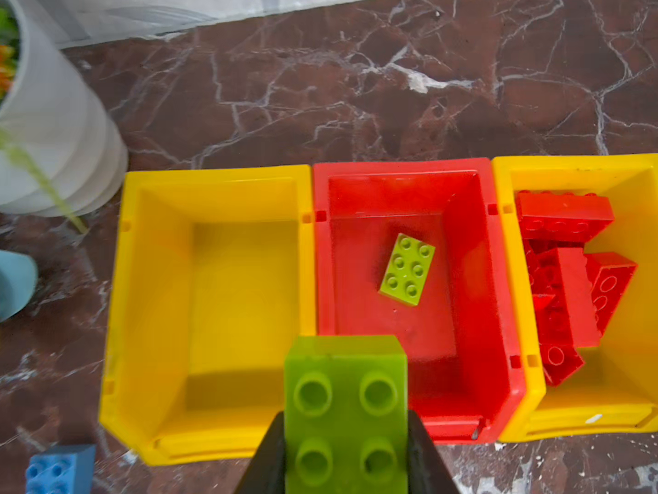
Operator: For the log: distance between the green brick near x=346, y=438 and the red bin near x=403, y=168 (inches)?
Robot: Roughly 6.6 in.
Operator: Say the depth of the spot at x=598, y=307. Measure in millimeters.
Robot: 221 mm from the camera.
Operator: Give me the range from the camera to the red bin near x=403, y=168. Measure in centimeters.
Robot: Roughly 20.6 cm from the viewpoint.
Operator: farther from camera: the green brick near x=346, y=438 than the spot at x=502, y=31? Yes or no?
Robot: No.
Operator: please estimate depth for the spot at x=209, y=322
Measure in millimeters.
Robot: It's 263 mm away.
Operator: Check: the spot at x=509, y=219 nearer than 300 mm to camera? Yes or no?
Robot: Yes.
